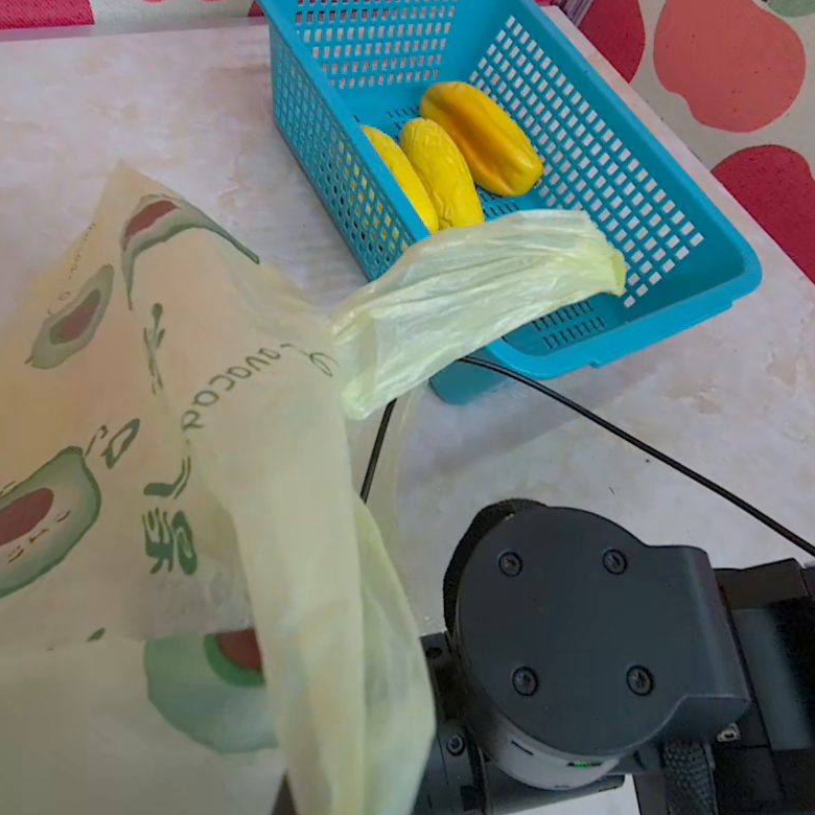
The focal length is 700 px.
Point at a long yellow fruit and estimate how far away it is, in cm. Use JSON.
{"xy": [506, 163], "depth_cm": 57.5}
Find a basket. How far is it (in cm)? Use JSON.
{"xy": [380, 28], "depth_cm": 58.8}
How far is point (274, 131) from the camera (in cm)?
57.1
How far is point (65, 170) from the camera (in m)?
0.483
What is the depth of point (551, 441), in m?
0.481
